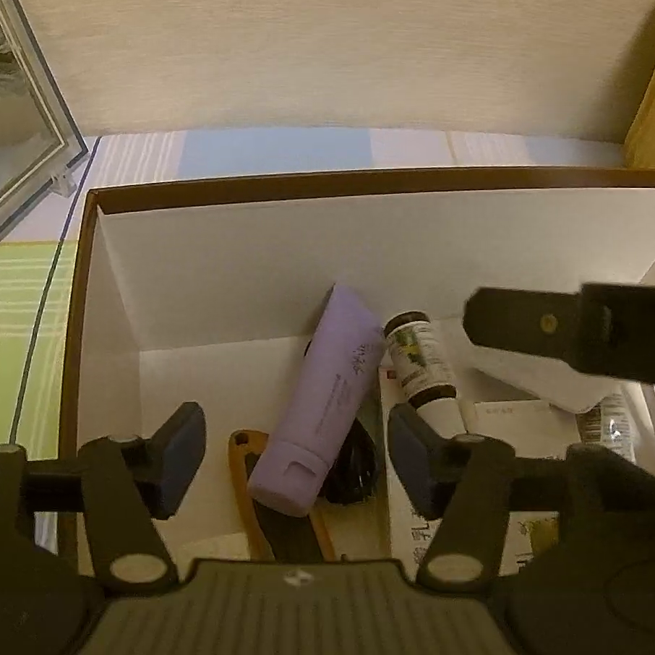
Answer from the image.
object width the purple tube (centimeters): 3
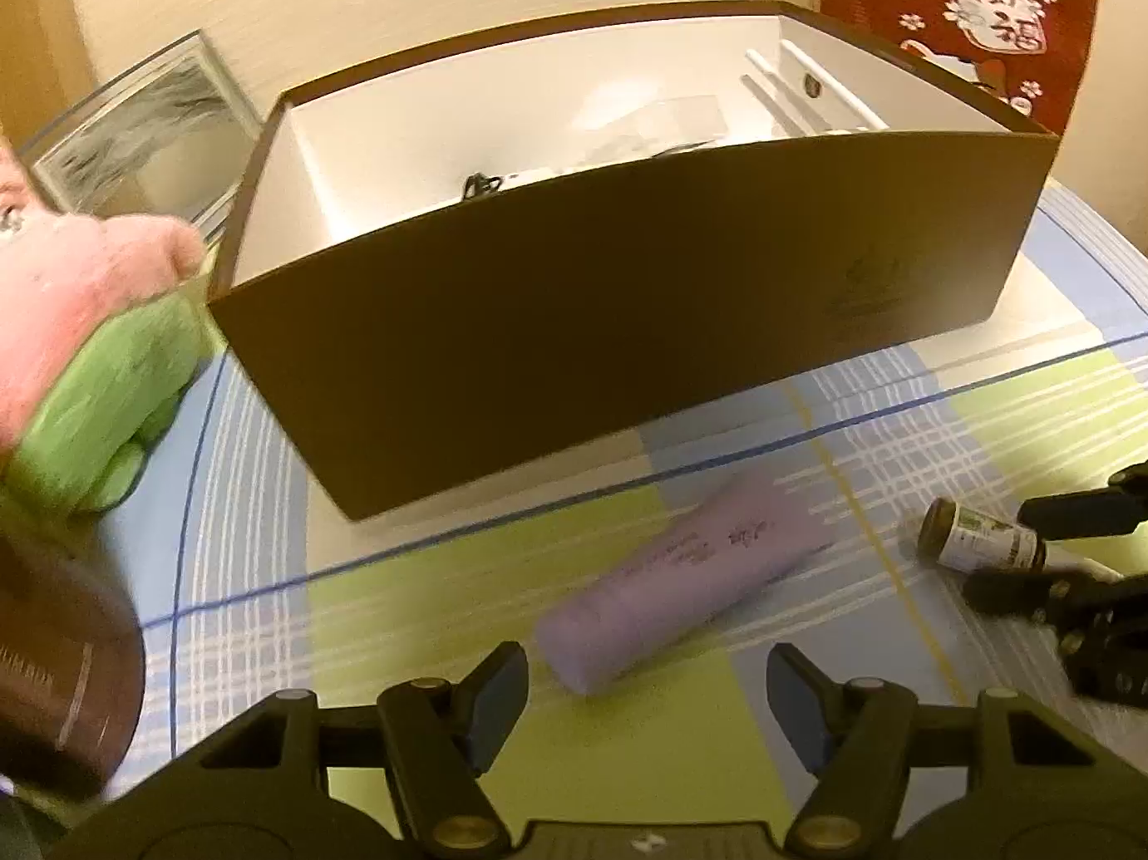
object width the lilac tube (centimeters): 3
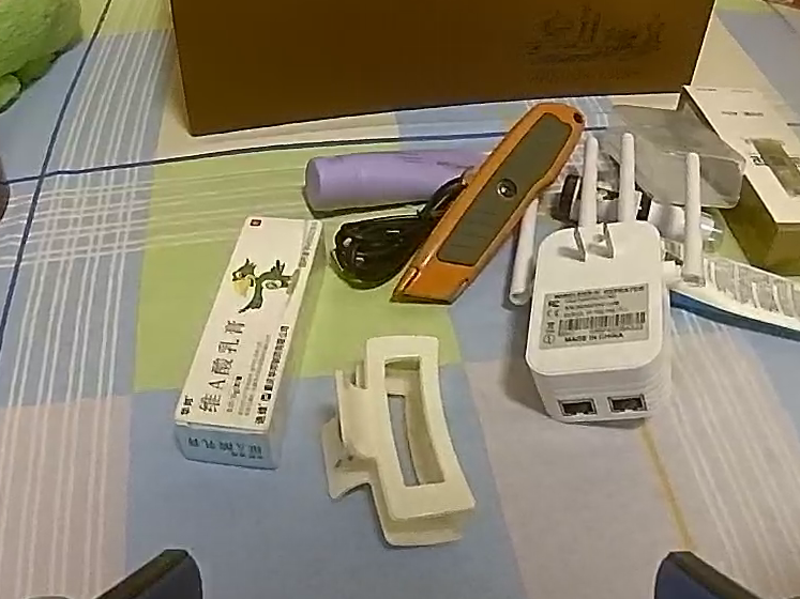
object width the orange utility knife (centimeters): 3
